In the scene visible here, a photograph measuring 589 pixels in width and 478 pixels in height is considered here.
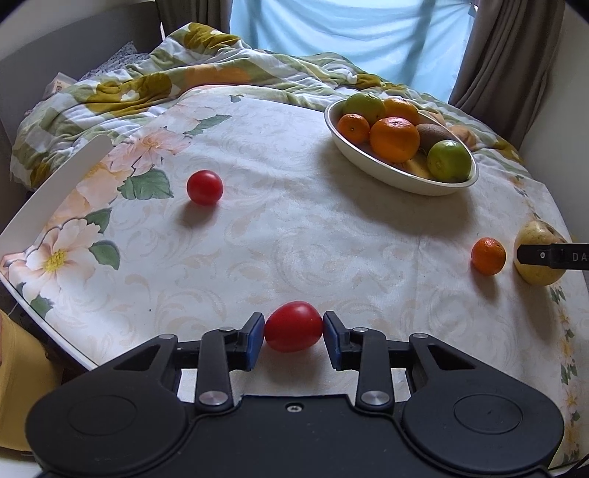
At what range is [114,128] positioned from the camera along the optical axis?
2.036ft

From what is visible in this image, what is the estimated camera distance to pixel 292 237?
21.1cm

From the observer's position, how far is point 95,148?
0.22 metres

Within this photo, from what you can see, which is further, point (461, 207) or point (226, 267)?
point (461, 207)

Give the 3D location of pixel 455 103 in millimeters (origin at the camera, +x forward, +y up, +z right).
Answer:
(1089, 806, 842)

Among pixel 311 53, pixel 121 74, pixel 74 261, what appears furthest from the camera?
pixel 311 53

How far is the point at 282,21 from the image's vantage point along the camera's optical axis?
1.08 m

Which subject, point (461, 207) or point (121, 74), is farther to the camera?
point (121, 74)

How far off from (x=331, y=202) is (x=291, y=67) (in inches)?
32.22

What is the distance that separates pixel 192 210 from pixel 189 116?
189 mm

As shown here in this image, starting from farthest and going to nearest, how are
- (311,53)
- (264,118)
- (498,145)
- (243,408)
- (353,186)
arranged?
(311,53)
(498,145)
(264,118)
(353,186)
(243,408)

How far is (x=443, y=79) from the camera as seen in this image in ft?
3.59

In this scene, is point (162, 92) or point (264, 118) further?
point (162, 92)

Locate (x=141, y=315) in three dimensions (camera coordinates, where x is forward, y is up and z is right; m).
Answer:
(0.160, -0.039, -0.102)

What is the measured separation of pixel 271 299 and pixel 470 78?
4.832 feet

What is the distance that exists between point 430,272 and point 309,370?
4.99 inches

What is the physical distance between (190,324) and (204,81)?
87.8 cm

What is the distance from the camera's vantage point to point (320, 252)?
0.21m

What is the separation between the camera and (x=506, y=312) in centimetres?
18.8

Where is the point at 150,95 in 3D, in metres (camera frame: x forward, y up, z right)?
(0.728, 0.556, -0.498)

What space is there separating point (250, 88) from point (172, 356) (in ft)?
2.63

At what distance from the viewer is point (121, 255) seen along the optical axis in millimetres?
185

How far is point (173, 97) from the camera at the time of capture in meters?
0.75
